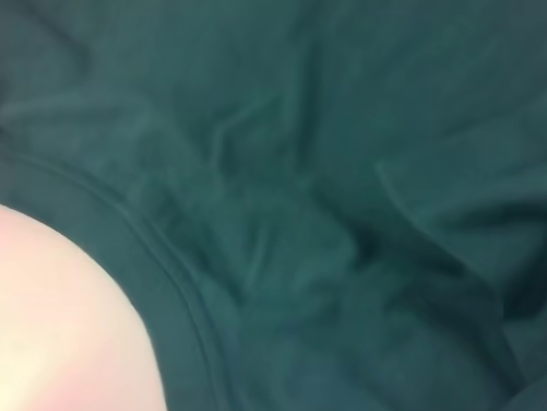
Question: Estimate depth: the surface at (9, 372). Use inches.
Answer: 11.3 inches

Question: Determine whether the surface at (78, 313) is located at a distance greater than 20 inches from the camera. Write 1 for yes and 0 for no.
Answer: 0

Question: Depth reading at the surface at (98, 342) (inches)?
Answer: 10.8 inches

Question: How far away from the viewer does the surface at (147, 362) sit (inches)?
Answer: 10.4 inches

